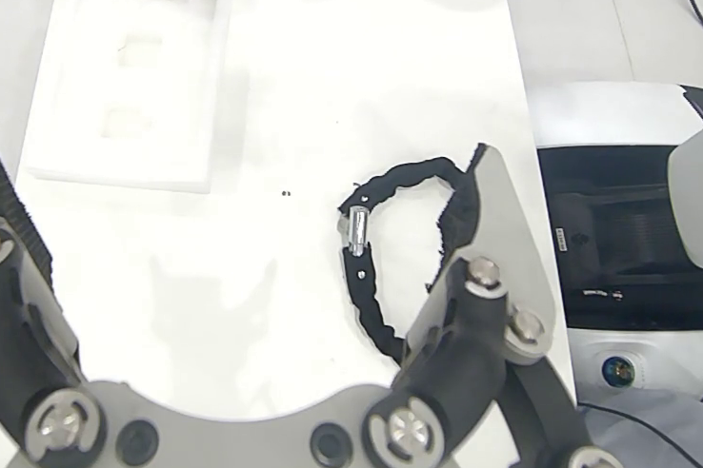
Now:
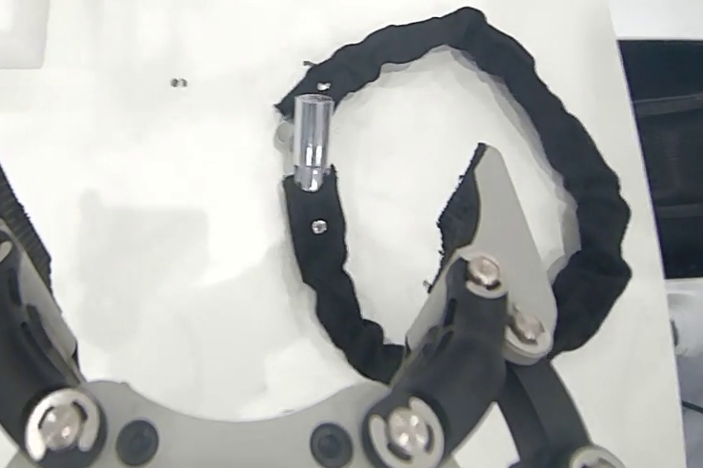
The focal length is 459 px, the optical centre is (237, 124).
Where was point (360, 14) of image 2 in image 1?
[385, 157]
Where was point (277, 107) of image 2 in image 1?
[339, 208]
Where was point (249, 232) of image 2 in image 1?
[325, 276]
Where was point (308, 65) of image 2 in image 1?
[356, 185]
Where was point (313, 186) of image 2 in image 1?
[359, 253]
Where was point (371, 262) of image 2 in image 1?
[390, 295]
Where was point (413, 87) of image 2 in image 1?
[415, 200]
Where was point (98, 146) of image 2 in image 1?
[246, 227]
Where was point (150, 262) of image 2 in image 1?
[274, 289]
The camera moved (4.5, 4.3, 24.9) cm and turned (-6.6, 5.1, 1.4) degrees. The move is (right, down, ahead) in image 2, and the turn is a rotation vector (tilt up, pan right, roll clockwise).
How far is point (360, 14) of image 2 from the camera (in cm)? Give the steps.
Same point in image 1: (385, 157)
Lens distortion: small
Corrected for the turn = (385, 157) rotated by (6.6, -5.1, -1.4) degrees = (341, 101)
Parallax in y = 101 - 14 = 87 px
Pixels from centre = 101 - 124 = -23 px
Depth = (focal length × move down - pixels from centre × move ahead) / parallax = (459 × 4.3 - (-23) × 24.9) / 87 = (1973.7 - (-572.7)) / 87 = 2546.4 / 87 = 29.3 cm
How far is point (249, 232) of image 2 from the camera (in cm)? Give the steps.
Same point in image 1: (325, 276)
Lens distortion: small
Corrected for the turn = (325, 276) rotated by (6.6, -5.1, -1.4) degrees = (284, 216)
Parallax in x = 284 - 249 = 35 px
Pixels from centre = 284 - 237 = 47 px
Depth = (focal length × move right - pixels from centre × move ahead) / parallax = (459 × 4.5 - 47 × 24.9) / 35 = (2065.5 - 1170.3) / 35 = 895.2 / 35 = 25.6 cm
